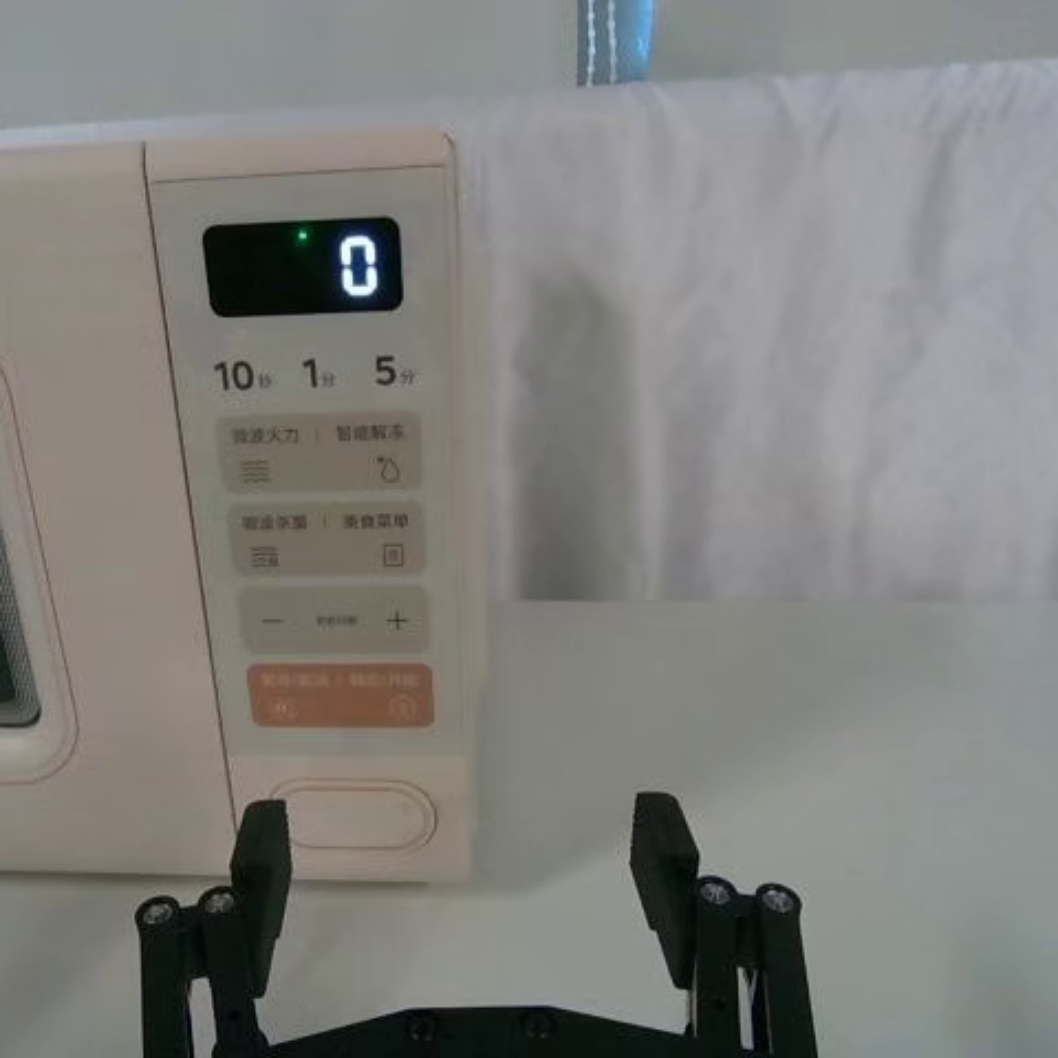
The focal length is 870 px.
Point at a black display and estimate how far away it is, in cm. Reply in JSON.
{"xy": [285, 265], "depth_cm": 23.0}
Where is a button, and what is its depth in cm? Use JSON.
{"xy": [336, 814], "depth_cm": 29.2}
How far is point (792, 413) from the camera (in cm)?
57.3
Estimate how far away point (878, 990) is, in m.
0.268
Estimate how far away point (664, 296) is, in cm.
55.6
